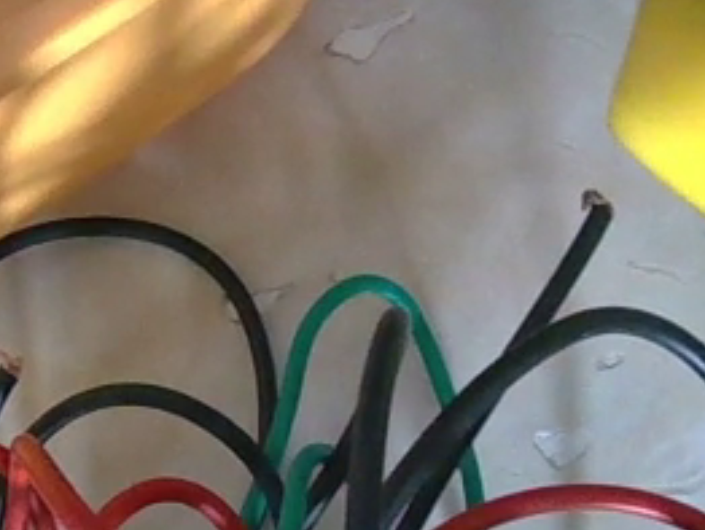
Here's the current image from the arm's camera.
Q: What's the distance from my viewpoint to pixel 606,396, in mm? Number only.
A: 172
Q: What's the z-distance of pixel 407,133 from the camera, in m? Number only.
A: 0.185
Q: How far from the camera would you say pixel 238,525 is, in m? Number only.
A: 0.149
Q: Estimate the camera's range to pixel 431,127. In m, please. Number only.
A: 0.186
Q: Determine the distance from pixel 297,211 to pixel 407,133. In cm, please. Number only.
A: 2.4
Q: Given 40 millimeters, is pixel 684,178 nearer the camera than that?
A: nope
